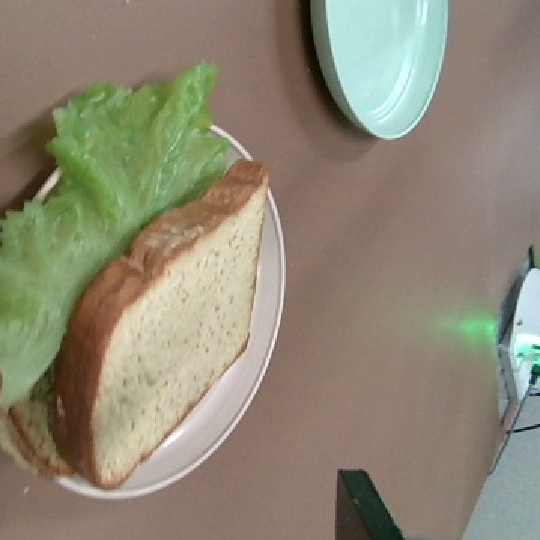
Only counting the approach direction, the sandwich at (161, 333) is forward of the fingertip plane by 85 mm.
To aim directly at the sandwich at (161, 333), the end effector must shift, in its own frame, up.
